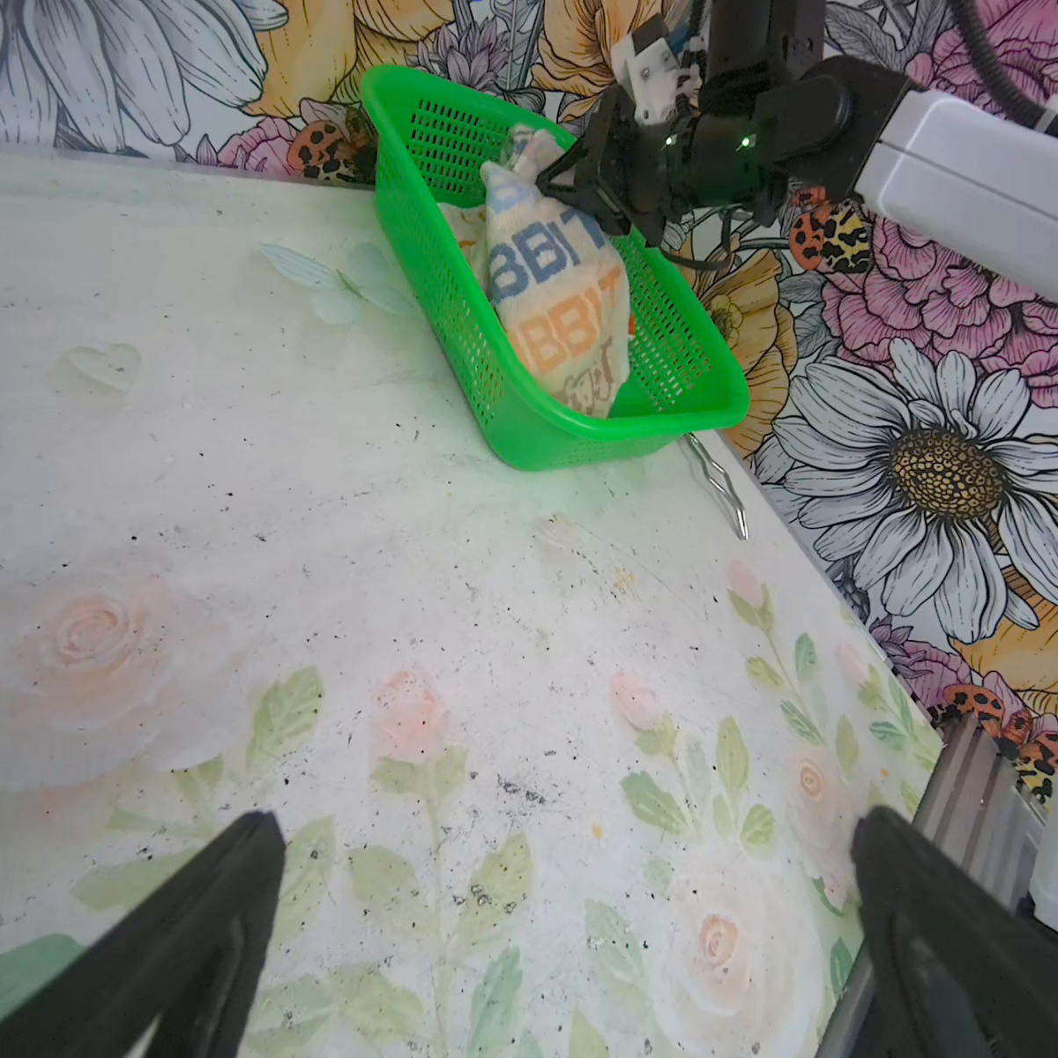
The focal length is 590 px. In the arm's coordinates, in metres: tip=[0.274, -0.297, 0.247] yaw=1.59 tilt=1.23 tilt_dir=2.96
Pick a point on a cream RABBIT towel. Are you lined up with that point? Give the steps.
Cream RABBIT towel: pixel (558, 306)
Going straight down, the gripper lands at: (288, 980)
Error right in the picture ≈ 0.075 m
Error up in the picture ≈ 0.406 m
Picture right, in the arm's axes = (cos(yaw), sin(yaw)) = (cos(1.59), sin(1.59)) = (-0.019, 1.000)
Picture up, in the arm's axes = (-sin(yaw), cos(yaw)) = (-1.000, -0.019)
Move = error right × picture right + error up × picture up = 0.075 × (-0.019, 1.000) + 0.406 × (-1.000, -0.019) = (-0.407, 0.067) m
Goal = tip + move = (0.274, -0.297) + (-0.407, 0.067) = (-0.133, -0.230) m
Distance to move = √((-0.407)² + 0.067²) = 0.412 m
Lined up (within 0.02 m)? 0.412 ≥ 0.02, so no
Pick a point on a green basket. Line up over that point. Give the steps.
Green basket: pixel (668, 425)
Going straight down, the gripper lands at: (288, 980)
Error right in the picture ≈ 0.159 m
Error up in the picture ≈ 0.304 m
Picture right, in the arm's axes = (cos(yaw), sin(yaw)) = (cos(1.59), sin(1.59)) = (-0.019, 1.000)
Picture up, in the arm's axes = (-sin(yaw), cos(yaw)) = (-1.000, -0.019)
Move = error right × picture right + error up × picture up = 0.159 × (-0.019, 1.000) + 0.304 × (-1.000, -0.019) = (-0.307, 0.153) m
Goal = tip + move = (0.274, -0.297) + (-0.307, 0.153) = (-0.033, -0.144) m
Distance to move = √((-0.307)² + 0.153²) = 0.343 m
Lined up to begin with (within 0.02 m)? 0.343 ≥ 0.02, so no
